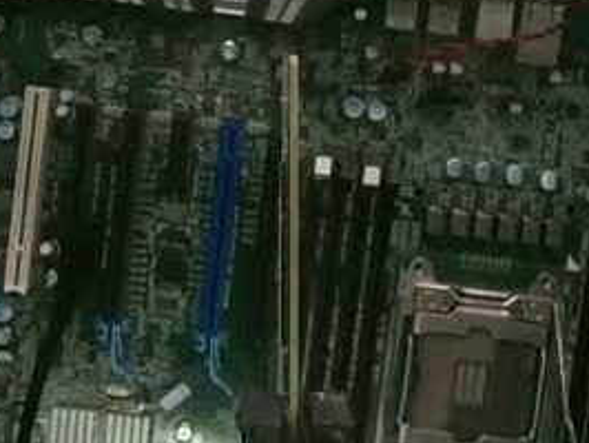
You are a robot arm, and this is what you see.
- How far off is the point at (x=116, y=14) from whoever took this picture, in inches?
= 14
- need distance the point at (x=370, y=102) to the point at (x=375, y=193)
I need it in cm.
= 4
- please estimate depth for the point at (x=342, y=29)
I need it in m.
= 0.37
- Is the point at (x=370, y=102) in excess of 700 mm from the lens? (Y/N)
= N
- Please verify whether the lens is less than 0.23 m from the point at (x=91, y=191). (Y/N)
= N
